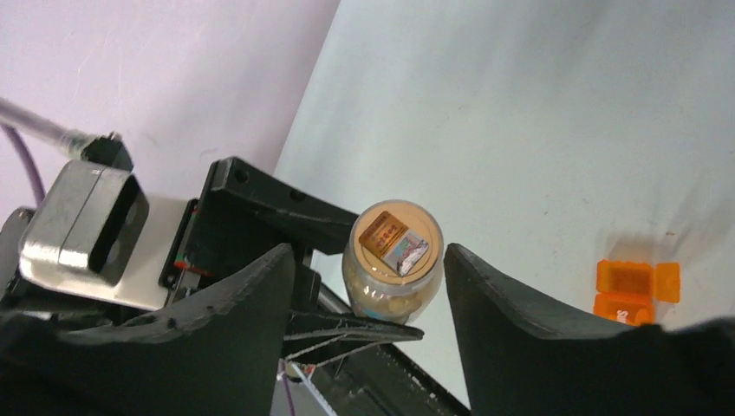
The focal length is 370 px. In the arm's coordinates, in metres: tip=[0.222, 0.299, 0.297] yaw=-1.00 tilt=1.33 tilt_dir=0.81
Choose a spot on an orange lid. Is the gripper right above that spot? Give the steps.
Orange lid: pixel (666, 275)
Going straight down, the gripper lands at: (378, 254)
Offset right in the picture ≈ 0.072 m
Offset up in the picture ≈ 0.011 m, ignoring height (the point only appears below the landing spot because of the viewpoint)
Picture right, in the arm's axes = (cos(yaw), sin(yaw)) = (cos(-1.00), sin(-1.00)) = (0.540, -0.841)
Picture up, in the arm's axes = (-sin(yaw), cos(yaw)) = (0.841, 0.540)
Move = offset right * picture right + offset up * picture up = 0.072 * (0.540, -0.841) + 0.011 * (0.841, 0.540) = (0.048, -0.055) m
New position = tip + move = (0.222, 0.299) + (0.048, -0.055) = (0.270, 0.244) m
Distance to move = sqrt(0.048^2 + (-0.055)^2) = 0.073 m
Lined up (within 0.02 m)? 0.073 >= 0.02, so no
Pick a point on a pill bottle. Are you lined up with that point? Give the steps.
Pill bottle: pixel (393, 275)
Going straight down, the gripper lands at: (378, 254)
Offset right in the picture ≈ 0.004 m
Offset up in the picture ≈ -0.009 m
Picture right, in the arm's axes = (cos(yaw), sin(yaw)) = (cos(-1.00), sin(-1.00)) = (0.540, -0.841)
Picture up, in the arm's axes = (-sin(yaw), cos(yaw)) = (0.841, 0.540)
Move = offset right * picture right + offset up * picture up = 0.004 * (0.540, -0.841) + (-0.009) * (0.841, 0.540) = (-0.005, -0.008) m
New position = tip + move = (0.222, 0.299) + (-0.005, -0.008) = (0.217, 0.291) m
Distance to move = sqrt((-0.005)^2 + (-0.008)^2) = 0.009 m
Lined up (within 0.02 m)? 0.009 < 0.02, so yes
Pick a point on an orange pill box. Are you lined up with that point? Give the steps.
Orange pill box: pixel (628, 309)
Going straight down, the gripper lands at: (378, 254)
Offset right in the picture ≈ 0.040 m
Offset up in the picture ≈ -0.010 m
Picture right, in the arm's axes = (cos(yaw), sin(yaw)) = (cos(-1.00), sin(-1.00)) = (0.540, -0.841)
Picture up, in the arm's axes = (-sin(yaw), cos(yaw)) = (0.841, 0.540)
Move = offset right * picture right + offset up * picture up = 0.040 * (0.540, -0.841) + (-0.010) * (0.841, 0.540) = (0.013, -0.039) m
New position = tip + move = (0.222, 0.299) + (0.013, -0.039) = (0.235, 0.260) m
Distance to move = sqrt(0.013^2 + (-0.039)^2) = 0.041 m
Lined up (within 0.02 m)? 0.041 >= 0.02, so no
